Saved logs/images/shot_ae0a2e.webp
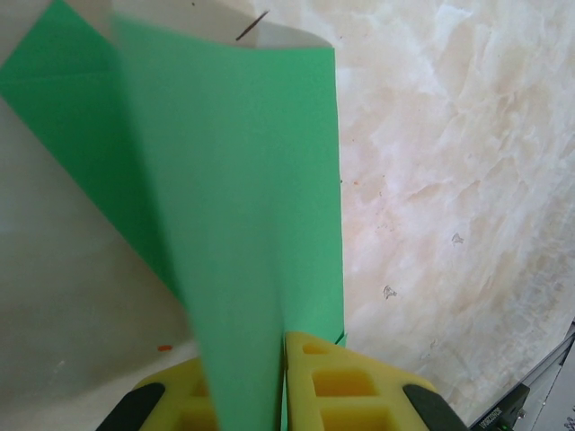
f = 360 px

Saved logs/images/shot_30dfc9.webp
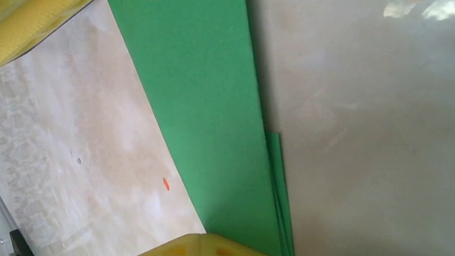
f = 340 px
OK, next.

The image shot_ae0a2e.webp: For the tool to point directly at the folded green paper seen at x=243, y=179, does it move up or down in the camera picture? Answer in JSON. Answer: {"value": "up"}
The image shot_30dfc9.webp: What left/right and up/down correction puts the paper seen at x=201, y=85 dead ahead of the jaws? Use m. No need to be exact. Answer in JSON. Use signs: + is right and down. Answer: {"right_m": 0.00, "down_m": -0.05}
